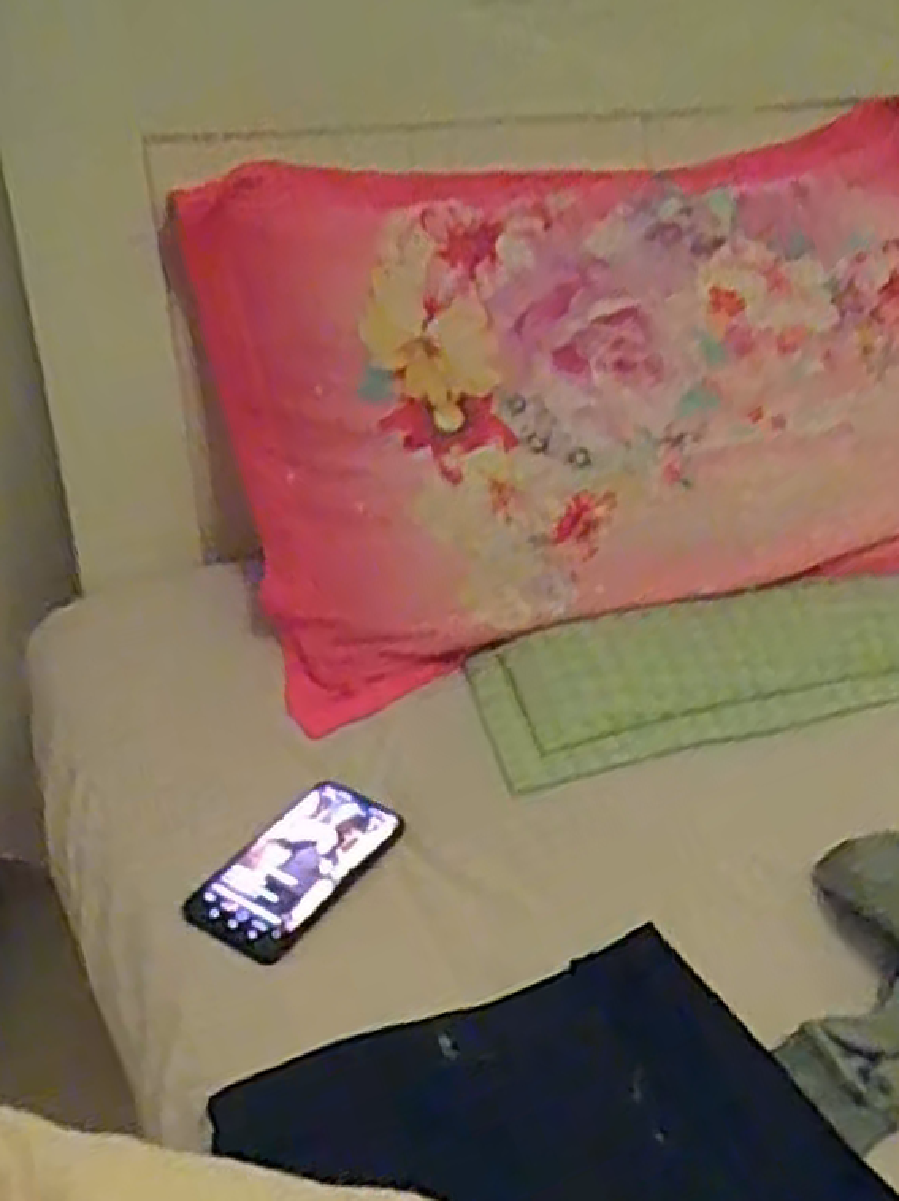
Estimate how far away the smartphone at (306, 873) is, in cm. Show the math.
Opposite edges: (368, 797), (222, 944)
Real size parallel to the image plane ≈ 14.5 cm
Size in pixels = √((368 - 222)² + (944 - 797)²) = 207 px
Focal length ≈ 1270 px
Distance from the camera = focal length × real size / size in pixels = 1270 × 14.5 / 207 = 89.0 cm
